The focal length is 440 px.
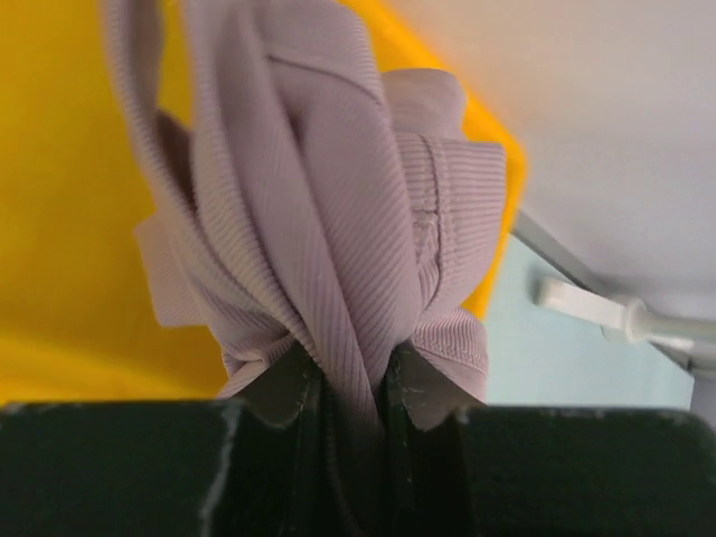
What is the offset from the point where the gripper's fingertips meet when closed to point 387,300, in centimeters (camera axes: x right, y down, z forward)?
(0.8, -1.1, -5.1)

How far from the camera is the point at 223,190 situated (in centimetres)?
9.6

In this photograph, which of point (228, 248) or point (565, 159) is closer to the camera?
point (228, 248)

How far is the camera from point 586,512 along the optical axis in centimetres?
2.9

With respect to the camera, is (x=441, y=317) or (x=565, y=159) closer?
(x=441, y=317)

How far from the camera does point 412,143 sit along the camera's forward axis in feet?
0.404

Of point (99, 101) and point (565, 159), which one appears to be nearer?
point (99, 101)

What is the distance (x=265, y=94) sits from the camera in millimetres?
108

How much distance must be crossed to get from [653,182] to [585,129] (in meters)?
0.079

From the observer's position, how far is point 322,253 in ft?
0.309

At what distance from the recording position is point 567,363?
0.487 metres

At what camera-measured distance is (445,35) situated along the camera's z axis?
0.856 feet

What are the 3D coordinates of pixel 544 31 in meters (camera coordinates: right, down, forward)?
(0.099, -0.131, 0.236)

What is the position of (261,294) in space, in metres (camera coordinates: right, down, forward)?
(-0.022, 0.005, 0.095)

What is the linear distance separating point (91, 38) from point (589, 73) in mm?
269

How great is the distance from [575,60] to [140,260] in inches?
10.43

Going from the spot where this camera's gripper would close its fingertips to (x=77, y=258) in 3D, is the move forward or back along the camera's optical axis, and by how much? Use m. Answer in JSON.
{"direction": "forward", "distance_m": 0.063}

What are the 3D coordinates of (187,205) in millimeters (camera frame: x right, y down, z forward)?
(-41, -16, 102)

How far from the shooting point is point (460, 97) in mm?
147

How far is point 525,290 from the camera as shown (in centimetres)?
43.3

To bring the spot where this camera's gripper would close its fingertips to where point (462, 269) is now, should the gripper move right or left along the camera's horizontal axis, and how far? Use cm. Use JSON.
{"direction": "right", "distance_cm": 3.2}

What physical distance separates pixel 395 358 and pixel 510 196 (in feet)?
0.828

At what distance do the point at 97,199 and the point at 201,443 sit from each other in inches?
8.90

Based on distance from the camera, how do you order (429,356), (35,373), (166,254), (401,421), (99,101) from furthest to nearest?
1. (99,101)
2. (35,373)
3. (166,254)
4. (429,356)
5. (401,421)

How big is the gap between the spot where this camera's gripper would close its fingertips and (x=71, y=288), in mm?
153

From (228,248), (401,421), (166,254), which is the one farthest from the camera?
(166,254)

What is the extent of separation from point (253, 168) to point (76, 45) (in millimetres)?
182
